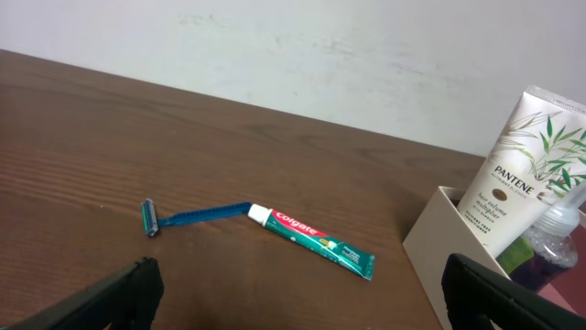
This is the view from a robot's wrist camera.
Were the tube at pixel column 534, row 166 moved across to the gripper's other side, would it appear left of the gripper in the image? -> yes
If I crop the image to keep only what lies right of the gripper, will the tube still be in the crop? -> yes
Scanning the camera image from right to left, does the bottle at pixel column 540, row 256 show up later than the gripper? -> no
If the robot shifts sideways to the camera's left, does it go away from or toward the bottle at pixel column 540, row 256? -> away from
